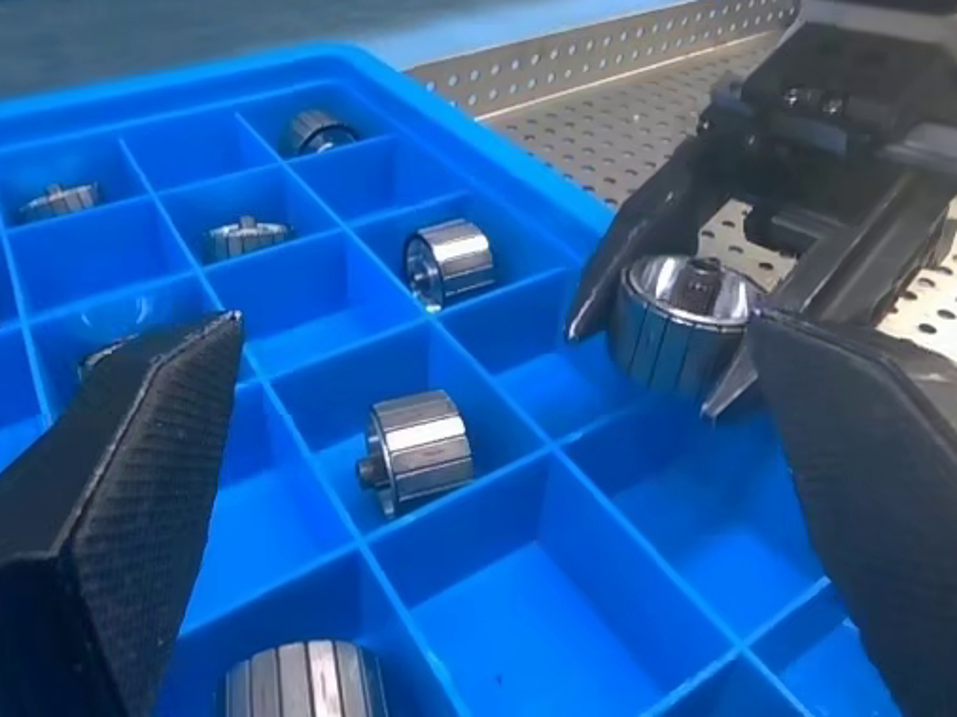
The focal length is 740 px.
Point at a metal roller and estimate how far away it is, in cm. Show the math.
Location: (307, 678)
Endpoints: (226, 678), (381, 678)
Apparent size = 381 - 226 = 155 px
Real size ≈ 3.0 cm
Depth = focal length * real size / apparent size = 740 * 3.0 / 155 = 14.3 cm
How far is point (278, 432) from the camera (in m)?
0.199
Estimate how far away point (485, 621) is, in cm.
17.9
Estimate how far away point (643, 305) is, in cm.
18.1
